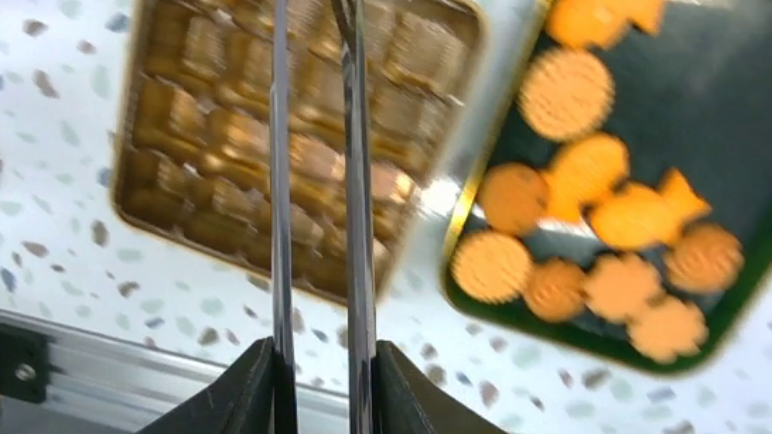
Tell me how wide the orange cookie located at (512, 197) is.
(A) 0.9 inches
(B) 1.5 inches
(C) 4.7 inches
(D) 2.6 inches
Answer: (B)
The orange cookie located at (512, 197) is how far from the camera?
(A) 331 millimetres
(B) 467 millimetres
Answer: (A)
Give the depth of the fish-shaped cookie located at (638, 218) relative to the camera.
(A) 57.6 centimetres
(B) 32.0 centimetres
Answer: (B)
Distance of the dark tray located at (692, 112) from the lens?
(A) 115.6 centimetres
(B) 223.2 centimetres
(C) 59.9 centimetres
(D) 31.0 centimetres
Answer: (D)
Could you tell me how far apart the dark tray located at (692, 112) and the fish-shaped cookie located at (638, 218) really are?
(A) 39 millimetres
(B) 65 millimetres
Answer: (B)
